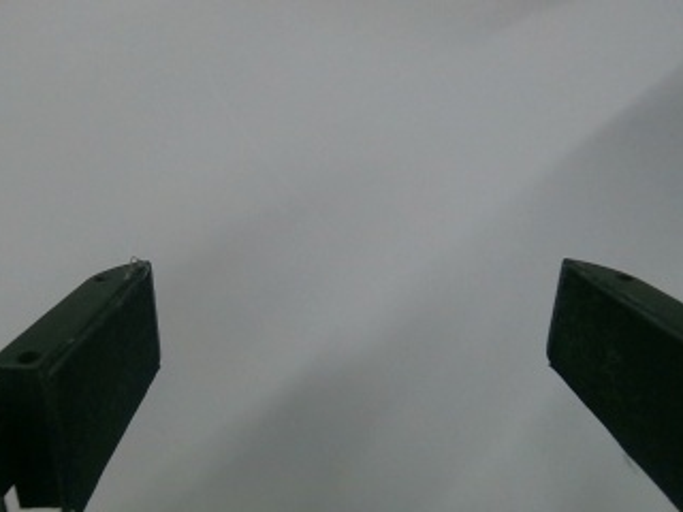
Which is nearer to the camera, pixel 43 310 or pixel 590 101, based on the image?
pixel 43 310

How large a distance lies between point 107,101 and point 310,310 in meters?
0.16

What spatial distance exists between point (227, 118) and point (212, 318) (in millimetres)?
109

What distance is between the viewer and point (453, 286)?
166mm

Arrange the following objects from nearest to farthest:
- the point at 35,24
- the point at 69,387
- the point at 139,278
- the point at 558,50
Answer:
the point at 69,387 → the point at 139,278 → the point at 558,50 → the point at 35,24

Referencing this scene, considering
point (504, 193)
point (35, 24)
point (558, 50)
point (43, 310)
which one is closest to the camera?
point (43, 310)

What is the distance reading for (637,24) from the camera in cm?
26.2

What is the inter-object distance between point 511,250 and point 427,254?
3.0 cm

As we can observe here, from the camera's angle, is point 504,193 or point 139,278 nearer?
point 139,278

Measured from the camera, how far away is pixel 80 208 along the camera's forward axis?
188 mm

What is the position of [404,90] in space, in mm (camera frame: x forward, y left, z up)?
(231, -30, 82)

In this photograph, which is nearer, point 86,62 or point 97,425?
point 97,425

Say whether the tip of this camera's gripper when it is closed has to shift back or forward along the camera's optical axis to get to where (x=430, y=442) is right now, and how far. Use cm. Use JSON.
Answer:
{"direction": "forward", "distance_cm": 2.2}

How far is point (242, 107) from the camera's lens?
0.740 ft

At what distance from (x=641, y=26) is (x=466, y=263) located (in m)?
0.19

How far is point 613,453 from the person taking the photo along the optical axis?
135 millimetres

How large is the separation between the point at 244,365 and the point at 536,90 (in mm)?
188

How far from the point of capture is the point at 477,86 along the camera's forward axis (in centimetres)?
23.3

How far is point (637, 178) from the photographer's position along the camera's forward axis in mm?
195

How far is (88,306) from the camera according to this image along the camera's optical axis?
7.5 cm

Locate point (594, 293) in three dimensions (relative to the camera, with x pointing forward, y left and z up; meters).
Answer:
(0.074, -0.039, -0.006)

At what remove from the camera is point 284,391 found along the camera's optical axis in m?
0.14

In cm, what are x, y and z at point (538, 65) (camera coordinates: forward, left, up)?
(24.2, -9.9, 9.7)

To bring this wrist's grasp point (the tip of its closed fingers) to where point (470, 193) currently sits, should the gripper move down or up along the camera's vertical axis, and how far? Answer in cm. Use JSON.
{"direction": "up", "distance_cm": 3.3}

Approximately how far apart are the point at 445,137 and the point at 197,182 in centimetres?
11.1

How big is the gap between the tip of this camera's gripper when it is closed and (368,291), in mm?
52

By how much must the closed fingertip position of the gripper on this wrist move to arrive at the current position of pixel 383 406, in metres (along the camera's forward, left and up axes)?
(0.028, -0.012, -0.038)
